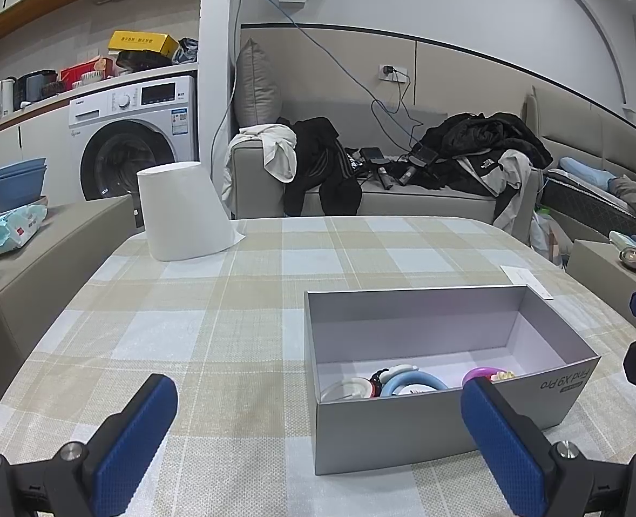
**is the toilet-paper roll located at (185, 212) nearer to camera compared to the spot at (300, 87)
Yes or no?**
yes

